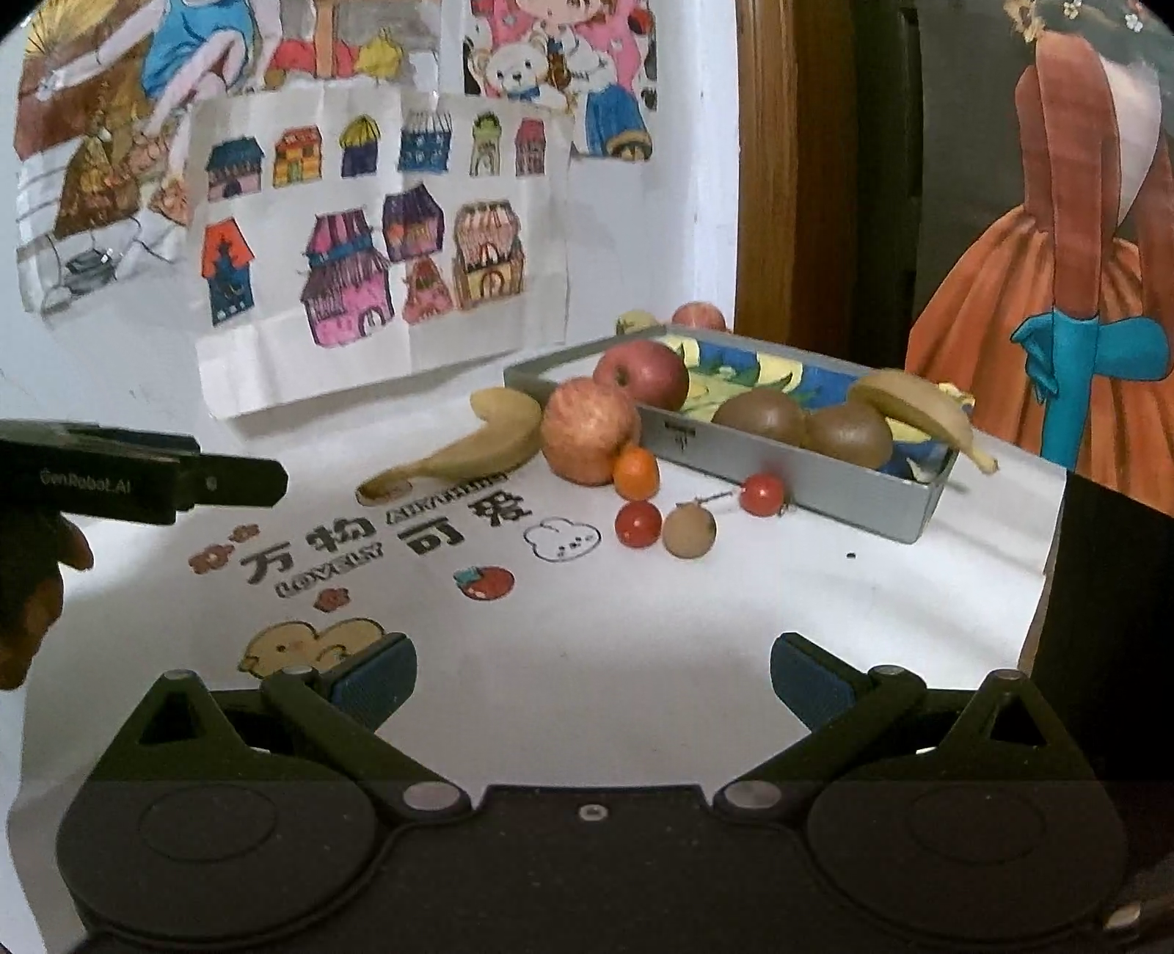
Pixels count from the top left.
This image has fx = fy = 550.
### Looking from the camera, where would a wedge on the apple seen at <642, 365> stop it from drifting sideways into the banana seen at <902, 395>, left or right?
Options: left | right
right

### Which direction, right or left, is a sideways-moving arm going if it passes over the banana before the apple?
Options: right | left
left

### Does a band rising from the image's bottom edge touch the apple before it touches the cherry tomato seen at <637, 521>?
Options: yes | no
no

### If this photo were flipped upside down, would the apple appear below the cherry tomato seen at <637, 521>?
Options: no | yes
yes

